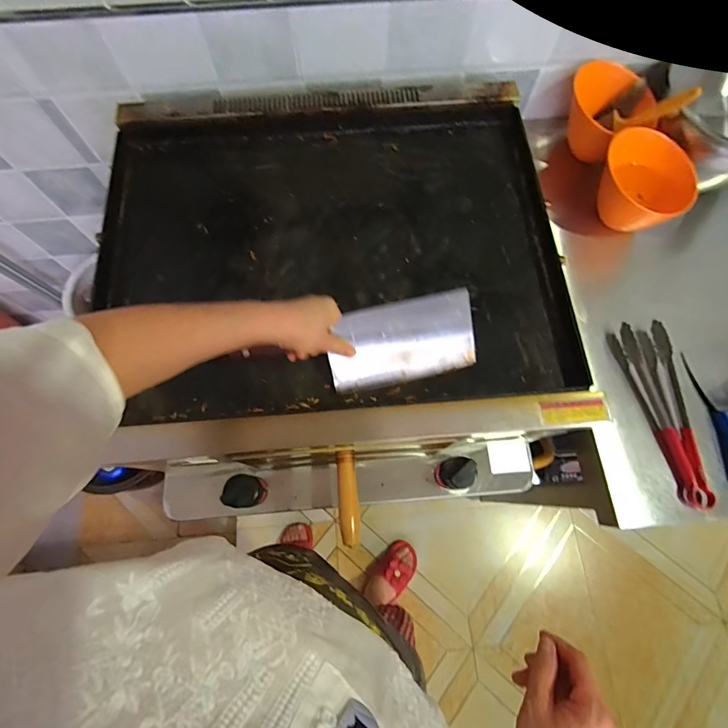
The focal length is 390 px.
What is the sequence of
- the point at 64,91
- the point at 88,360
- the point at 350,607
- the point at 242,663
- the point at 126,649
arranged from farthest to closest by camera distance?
1. the point at 64,91
2. the point at 350,607
3. the point at 88,360
4. the point at 242,663
5. the point at 126,649

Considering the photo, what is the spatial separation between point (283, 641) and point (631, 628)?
4.676ft

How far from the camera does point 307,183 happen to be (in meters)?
0.620

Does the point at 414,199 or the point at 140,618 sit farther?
the point at 414,199

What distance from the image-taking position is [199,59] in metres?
0.669

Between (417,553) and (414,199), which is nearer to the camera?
(414,199)

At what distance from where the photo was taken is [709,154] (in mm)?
683

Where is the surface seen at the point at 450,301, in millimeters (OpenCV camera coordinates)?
(111, -81, 502)

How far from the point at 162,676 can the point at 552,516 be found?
1336 millimetres

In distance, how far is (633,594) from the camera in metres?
1.215

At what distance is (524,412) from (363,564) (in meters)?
0.958

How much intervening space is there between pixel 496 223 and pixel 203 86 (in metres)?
0.580

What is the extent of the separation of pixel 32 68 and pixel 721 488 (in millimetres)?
1280

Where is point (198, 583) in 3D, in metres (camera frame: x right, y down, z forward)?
(-0.103, 0.136, 0.242)

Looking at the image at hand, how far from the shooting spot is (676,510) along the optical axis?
22.27 inches

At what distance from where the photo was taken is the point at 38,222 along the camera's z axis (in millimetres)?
967

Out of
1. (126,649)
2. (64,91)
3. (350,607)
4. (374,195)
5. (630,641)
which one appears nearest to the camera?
(126,649)

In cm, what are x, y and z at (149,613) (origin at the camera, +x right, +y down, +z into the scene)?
(-11.6, 13.4, 21.0)

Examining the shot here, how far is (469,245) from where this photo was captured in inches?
23.31

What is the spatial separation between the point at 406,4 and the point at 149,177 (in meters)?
0.490

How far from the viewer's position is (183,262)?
0.584 m

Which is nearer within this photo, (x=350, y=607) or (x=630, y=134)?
(x=350, y=607)

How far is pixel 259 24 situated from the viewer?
635 millimetres
